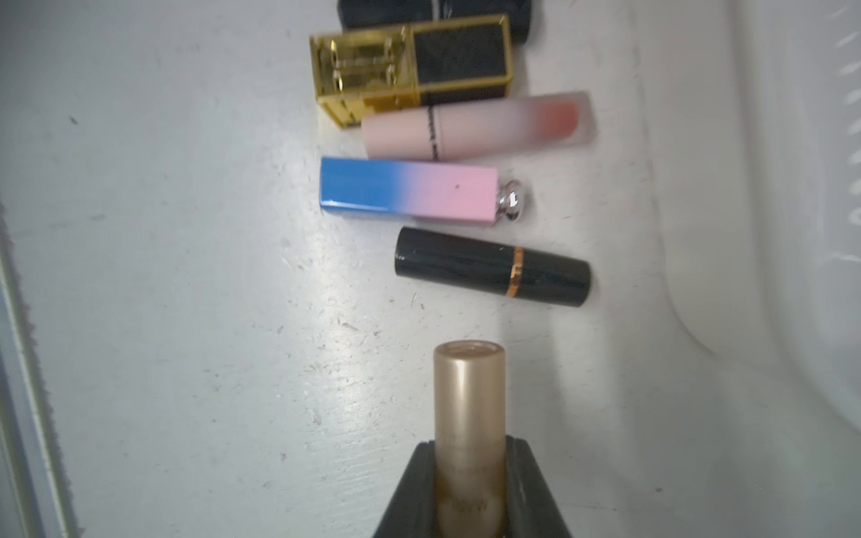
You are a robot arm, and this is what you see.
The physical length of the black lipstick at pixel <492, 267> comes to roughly 3.2 inches.
